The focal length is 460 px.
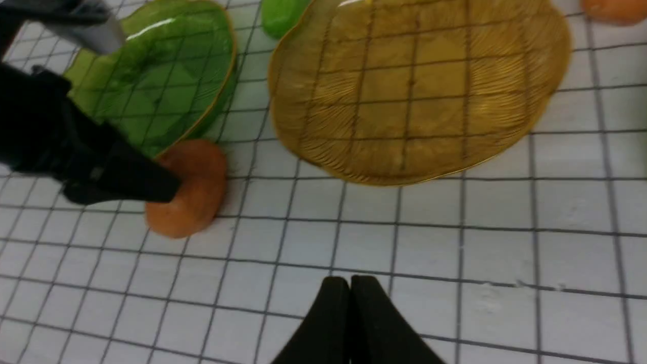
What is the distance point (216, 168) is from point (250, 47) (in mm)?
186

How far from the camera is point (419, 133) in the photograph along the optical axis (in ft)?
1.28

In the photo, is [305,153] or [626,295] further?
[305,153]

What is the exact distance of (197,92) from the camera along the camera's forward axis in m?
0.52

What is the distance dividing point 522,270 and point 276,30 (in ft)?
1.10

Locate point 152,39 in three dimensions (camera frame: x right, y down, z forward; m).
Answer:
(-0.206, -0.172, 0.568)

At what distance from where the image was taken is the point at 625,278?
0.939 feet

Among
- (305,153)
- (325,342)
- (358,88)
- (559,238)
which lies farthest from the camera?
(358,88)

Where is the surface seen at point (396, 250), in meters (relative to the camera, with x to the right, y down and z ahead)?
(0.056, 0.052, 0.349)

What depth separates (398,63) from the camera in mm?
437

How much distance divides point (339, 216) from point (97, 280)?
24.3 cm

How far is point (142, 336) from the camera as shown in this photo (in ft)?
1.29

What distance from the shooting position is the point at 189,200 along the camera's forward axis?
383 millimetres

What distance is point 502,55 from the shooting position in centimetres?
39.9

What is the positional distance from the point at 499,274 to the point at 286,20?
0.32 m

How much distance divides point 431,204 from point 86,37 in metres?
0.27

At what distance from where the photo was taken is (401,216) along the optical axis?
14.18 inches

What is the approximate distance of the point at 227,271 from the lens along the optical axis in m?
0.39

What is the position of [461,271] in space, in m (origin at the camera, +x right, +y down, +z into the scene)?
(0.098, 0.064, 0.324)

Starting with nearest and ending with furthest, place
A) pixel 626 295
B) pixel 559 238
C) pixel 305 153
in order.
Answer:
pixel 626 295 < pixel 559 238 < pixel 305 153

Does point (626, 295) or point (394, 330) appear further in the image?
point (626, 295)

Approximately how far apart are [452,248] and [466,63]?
0.17m

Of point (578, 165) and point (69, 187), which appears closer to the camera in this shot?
point (69, 187)
